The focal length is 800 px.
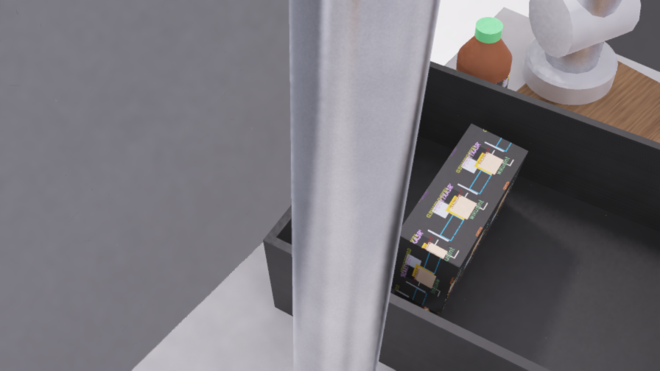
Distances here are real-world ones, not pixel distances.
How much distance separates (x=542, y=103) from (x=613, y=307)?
0.224 m

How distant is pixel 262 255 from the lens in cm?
88.1

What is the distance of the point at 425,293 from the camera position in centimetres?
80.0

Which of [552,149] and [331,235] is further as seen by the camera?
[552,149]

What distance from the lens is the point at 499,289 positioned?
2.747ft

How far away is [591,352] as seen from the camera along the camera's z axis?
78.7cm

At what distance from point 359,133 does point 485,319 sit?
60.3 centimetres

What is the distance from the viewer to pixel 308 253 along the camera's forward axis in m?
0.316

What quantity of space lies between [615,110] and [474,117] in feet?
0.708

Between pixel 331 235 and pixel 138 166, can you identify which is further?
pixel 138 166

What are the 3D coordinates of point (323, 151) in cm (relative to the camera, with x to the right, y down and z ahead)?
(-0.2, -1.1, 26.3)

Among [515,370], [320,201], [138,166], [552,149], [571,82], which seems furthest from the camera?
[138,166]

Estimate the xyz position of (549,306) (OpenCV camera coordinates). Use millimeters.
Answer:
(226, 125, 822)

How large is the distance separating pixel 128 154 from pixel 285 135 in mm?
376

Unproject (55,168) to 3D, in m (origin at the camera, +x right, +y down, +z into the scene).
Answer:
(-0.345, -0.021, 1.001)

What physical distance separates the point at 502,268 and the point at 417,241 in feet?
0.486

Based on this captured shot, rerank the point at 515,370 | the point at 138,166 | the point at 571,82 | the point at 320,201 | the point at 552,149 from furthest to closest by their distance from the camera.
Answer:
the point at 138,166 > the point at 571,82 > the point at 552,149 > the point at 515,370 > the point at 320,201

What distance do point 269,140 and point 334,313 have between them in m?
1.053

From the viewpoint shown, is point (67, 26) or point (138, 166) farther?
point (138, 166)

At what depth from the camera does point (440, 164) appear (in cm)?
95.2

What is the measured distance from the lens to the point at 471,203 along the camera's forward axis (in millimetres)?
788

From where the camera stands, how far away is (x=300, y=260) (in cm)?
32.7

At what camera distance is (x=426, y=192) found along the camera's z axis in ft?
2.595
